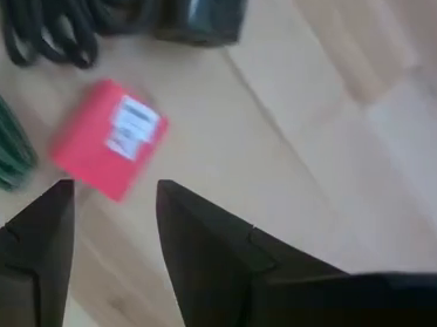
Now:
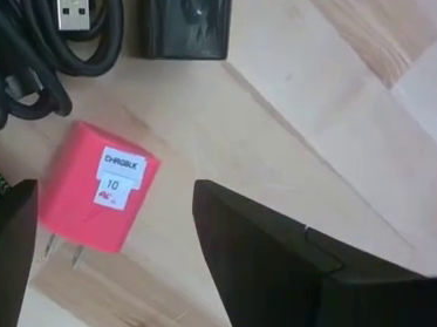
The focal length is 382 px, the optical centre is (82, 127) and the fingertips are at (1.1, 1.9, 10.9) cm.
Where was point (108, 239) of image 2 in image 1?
[114, 185]
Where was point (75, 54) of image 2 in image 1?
[109, 12]
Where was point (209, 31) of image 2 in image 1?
[230, 12]
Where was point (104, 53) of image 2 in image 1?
[136, 16]
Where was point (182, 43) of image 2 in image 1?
[207, 17]
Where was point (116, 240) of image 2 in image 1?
[120, 188]
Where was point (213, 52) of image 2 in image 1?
[230, 31]
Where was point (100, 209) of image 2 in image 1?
[112, 153]
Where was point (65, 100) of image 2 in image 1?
[93, 49]
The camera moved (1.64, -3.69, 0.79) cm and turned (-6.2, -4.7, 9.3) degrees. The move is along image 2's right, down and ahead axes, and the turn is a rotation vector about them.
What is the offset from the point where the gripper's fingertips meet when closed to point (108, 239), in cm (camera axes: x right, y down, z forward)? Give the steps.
In image 1: (114, 185)
Lens distortion: small
Corrected for the turn = (114, 185) rotated by (6.2, 4.7, -9.3) degrees = (151, 135)
Disparity in y = 135 - 239 = -104 px
Pixels from centre = 135 - 127 = 8 px
Depth = (focal length * move down - pixels from centre * move ahead) / disparity = (382 * (-3.69) - 8 * 0.79) / (-104) = (-1409.58 - 6.32) / (-104) = -1415.9 / (-104) = 13.6 cm
Right of the camera = (x - centre x) * depth / focal length = (108 - 82) * 13.6 / 382 = 0.9 cm
Down from the camera = (y - centre y) * depth / focal length = (239 - 127) * 13.6 / 382 = 4.0 cm
From the fingertips = (right, down, depth) - fingertips = (0.9, 4.0, 13.6) - (1.1, 1.9, 10.9) = (-0.2, 2.1, 2.7) cm
Between the fingers? no
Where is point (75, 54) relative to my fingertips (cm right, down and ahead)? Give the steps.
In image 1: (109, 12)
Lens distortion: small
Corrected for the turn = (109, 12) rotated by (6.2, 4.7, -9.3) degrees = (119, -41)
Disparity in y = -41 - 54 = -95 px
Pixels from centre = -41 - 127 = -168 px
Depth = (focal length * move down - pixels from centre * move ahead) / disparity = (382 * (-3.69) - (-168) * 0.79) / (-95) = (-1409.58 - (-132.72)) / (-95) = -1276.86 / (-95) = 13.4 cm
Right of the camera = (x - centre x) * depth / focal length = (75 - 82) * 13.4 / 382 = -0.2 cm
Down from the camera = (y - centre y) * depth / focal length = (54 - 127) * 13.4 / 382 = -2.6 cm
From the fingertips = (right, down, depth) - fingertips = (-0.2, -2.6, 13.4) - (1.1, 1.9, 10.9) = (-1.3, -4.5, 2.5) cm
Between the fingers? no
